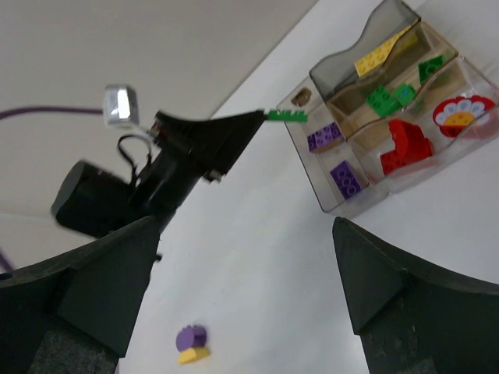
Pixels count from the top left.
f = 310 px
Query: Swinging the camera left or right: which one points it more away from the green lego at (x=380, y=100)?
Result: left
Query: Would you agree or disagree that, from the camera's view, the green lego at (x=380, y=100) is not on the gripper's right?
Result: disagree
